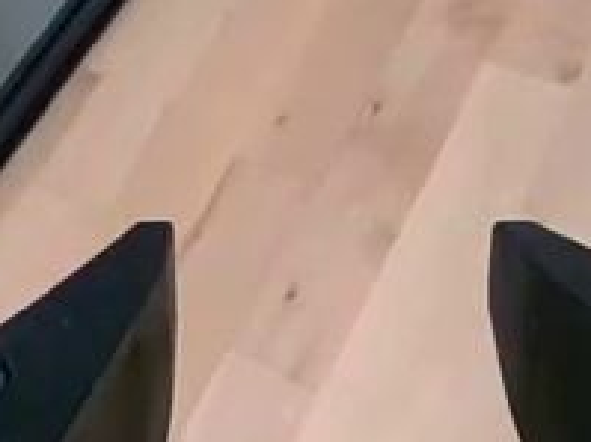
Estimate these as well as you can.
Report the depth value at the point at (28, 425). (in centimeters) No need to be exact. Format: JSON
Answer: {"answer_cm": 7}
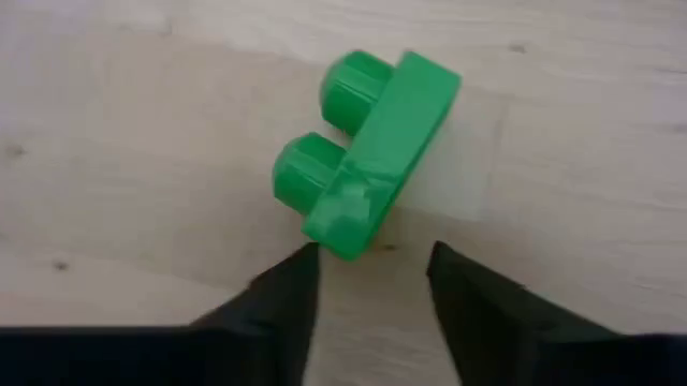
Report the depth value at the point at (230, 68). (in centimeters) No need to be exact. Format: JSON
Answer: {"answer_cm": 14}
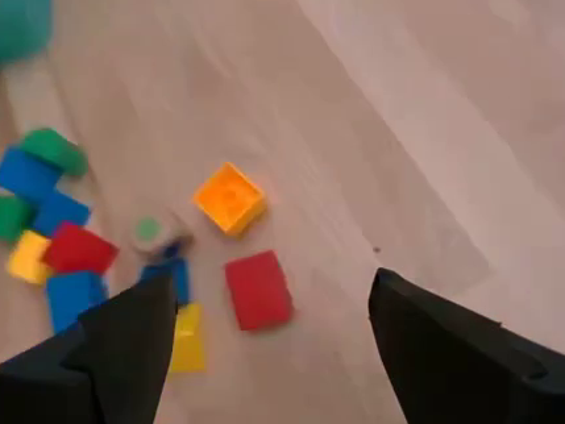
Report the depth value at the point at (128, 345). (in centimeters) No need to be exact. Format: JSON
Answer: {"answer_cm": 7}
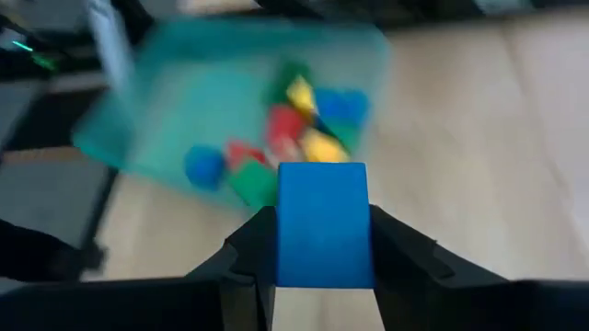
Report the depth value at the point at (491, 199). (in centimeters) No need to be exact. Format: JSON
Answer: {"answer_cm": 24}
